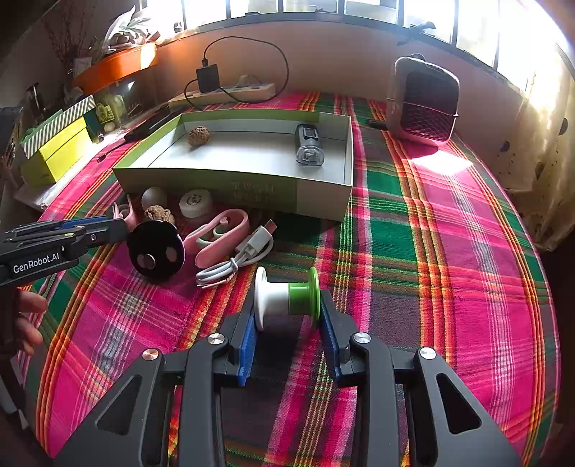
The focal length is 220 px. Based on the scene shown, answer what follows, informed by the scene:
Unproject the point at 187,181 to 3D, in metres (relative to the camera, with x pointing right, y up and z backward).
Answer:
(-0.083, 0.050, -0.168)

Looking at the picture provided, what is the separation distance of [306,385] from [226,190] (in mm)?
146

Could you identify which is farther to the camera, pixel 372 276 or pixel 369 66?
pixel 369 66

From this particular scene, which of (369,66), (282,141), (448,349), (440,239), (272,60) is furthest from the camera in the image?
(272,60)

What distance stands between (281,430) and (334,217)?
0.147 m

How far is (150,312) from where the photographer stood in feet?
0.398

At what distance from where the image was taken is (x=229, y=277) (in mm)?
135

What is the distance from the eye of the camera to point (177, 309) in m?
0.124

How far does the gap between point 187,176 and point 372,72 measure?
1.599ft

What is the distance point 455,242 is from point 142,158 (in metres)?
0.346

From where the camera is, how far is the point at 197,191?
16.7 cm

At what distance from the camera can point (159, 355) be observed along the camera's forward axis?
2.51 inches

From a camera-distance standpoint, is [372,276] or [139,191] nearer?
[372,276]

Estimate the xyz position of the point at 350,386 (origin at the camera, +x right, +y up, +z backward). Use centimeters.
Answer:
(2.3, -5.2, -6.5)

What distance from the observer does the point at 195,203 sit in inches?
6.20

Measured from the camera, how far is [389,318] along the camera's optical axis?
0.118 m

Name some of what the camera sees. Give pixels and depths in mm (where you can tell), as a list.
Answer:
- flashlight (309, 143): 203 mm
- black disc (156, 250): 129 mm
- pink clip (219, 234): 143 mm
- spool (287, 297): 99 mm
- cable (237, 257)
- box (251, 187): 161 mm

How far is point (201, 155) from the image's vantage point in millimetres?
237
